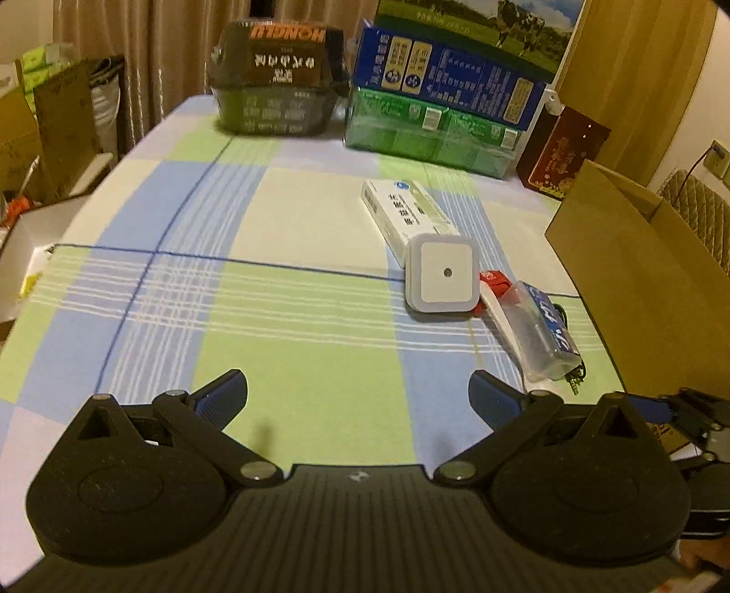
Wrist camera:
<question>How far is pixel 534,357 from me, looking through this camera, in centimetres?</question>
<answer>That's 25 centimetres.</answer>
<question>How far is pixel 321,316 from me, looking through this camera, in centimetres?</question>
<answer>That's 27 centimetres.</answer>
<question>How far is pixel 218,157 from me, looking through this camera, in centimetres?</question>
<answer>That's 40 centimetres.</answer>
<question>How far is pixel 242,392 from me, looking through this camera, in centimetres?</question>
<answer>That's 13 centimetres.</answer>
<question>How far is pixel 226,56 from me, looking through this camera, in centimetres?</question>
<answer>That's 35 centimetres.</answer>
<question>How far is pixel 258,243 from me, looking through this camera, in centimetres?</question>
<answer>That's 31 centimetres.</answer>
